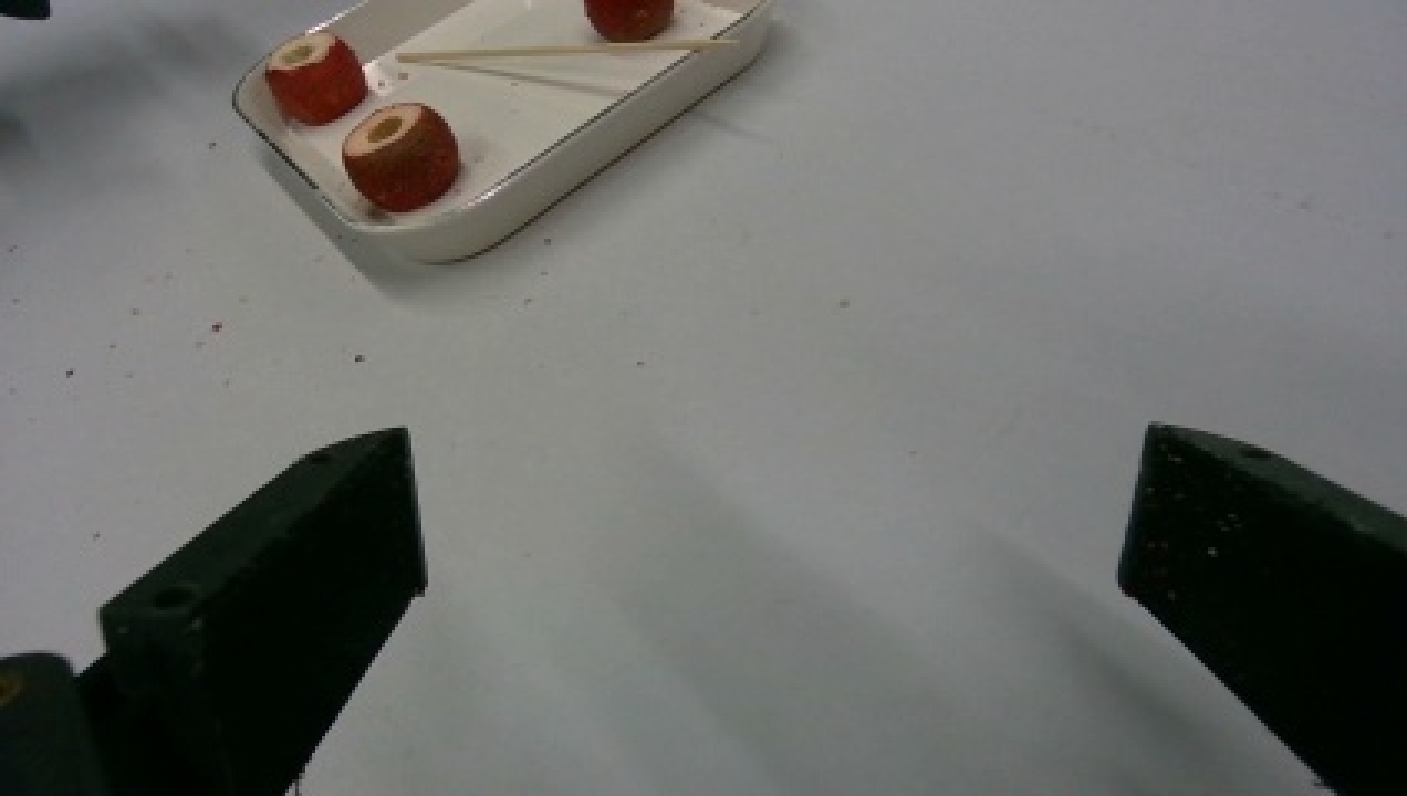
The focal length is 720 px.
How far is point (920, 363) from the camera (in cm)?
14.4
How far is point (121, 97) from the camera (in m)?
0.312
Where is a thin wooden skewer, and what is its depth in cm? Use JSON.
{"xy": [423, 58], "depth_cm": 26.6}
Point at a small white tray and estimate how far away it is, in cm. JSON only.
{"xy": [555, 114], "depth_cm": 22.3}
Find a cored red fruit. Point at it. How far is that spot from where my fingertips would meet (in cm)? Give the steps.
Where the fingertips would meet: pixel (759, 439), depth ≈ 11.2 cm
Cored red fruit: pixel (313, 74), depth ≈ 23.9 cm
Forward = object depth - fingertip depth = 23.9 - 11.2 = 12.7 cm
Right of the fingertips ≈ -13.8 cm
Down from the fingertips ≈ -11.4 cm
Straight-line distance = √(forward² + right² + down²) = √(12.7² + (-13.8)² + (-11.4)²) = 21.9 cm
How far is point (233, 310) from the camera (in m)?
0.203
